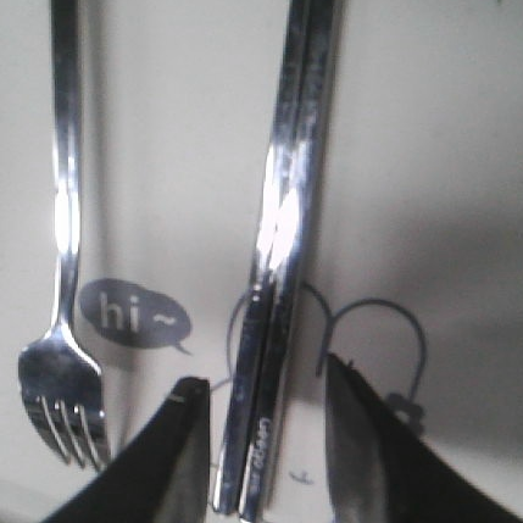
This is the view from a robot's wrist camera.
Follow the gripper's pointing line: does it get within 2 centimetres of the utensil at (294,154)?
No

how much to move the arm left or right and up or down so it lines up with the fork handle at (70,105)
Give it in centimetres.
Left 4.8 centimetres and up 5.4 centimetres

How far should I advance the hand so its fingertips are level with the utensil at (294,154)? Give it in centimetres.
3.4 centimetres

